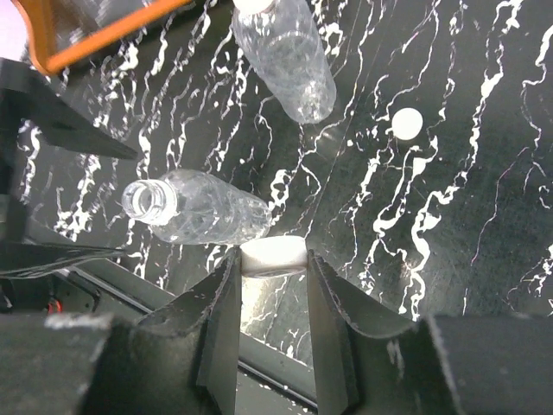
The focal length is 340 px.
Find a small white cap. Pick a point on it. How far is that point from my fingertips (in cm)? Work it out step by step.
Where the fingertips would meet: at (275, 255), depth ≈ 14.9 cm
Small white cap: at (275, 255), depth ≈ 13.8 cm
Ahead = object depth - fingertip depth = 13.8 - 14.9 = -1.1 cm
Right of the fingertips ≈ 0.0 cm
Down from the fingertips ≈ -0.1 cm
Straight-line distance = sqrt(ahead^2 + right^2 + down^2) = sqrt((-1.1)^2 + 0.0^2 + (-0.1)^2) = 1.1 cm
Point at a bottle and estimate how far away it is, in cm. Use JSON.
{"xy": [275, 30], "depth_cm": 24.6}
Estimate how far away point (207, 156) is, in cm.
45.1
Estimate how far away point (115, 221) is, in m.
0.488
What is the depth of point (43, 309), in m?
0.481
